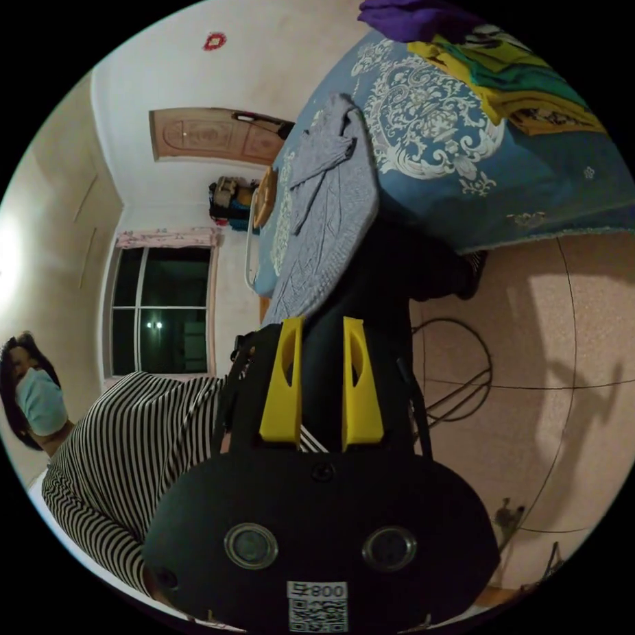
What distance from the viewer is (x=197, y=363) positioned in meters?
3.942

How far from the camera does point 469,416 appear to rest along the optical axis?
0.717 m

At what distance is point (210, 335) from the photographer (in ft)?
12.913

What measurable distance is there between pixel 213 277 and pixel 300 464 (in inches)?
190.40

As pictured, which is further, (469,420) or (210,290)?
(210,290)

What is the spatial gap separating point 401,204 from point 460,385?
914mm

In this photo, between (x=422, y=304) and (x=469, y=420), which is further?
(x=422, y=304)

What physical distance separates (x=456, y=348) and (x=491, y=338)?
196mm

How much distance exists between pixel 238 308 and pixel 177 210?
3090 mm

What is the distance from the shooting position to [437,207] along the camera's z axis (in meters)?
0.350

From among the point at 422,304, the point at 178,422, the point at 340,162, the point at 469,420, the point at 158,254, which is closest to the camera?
the point at 178,422

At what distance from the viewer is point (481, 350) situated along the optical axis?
0.713m

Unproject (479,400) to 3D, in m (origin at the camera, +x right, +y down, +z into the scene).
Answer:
(0.797, 0.401, 0.687)

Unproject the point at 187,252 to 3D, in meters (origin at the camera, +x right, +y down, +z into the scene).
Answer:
(-3.308, -1.688, 4.121)

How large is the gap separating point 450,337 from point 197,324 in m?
4.769

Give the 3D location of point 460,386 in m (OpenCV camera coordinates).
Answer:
(0.739, 0.349, 0.792)

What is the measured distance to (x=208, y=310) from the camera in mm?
4033

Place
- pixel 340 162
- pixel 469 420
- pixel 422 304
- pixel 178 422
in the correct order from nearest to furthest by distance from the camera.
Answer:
pixel 178 422, pixel 340 162, pixel 469 420, pixel 422 304

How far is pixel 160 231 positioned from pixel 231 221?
1.850 m

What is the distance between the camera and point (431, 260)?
16.96 inches

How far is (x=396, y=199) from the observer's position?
0.382 meters

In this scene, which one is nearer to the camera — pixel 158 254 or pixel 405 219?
pixel 405 219

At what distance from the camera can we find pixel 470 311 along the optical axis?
769 millimetres
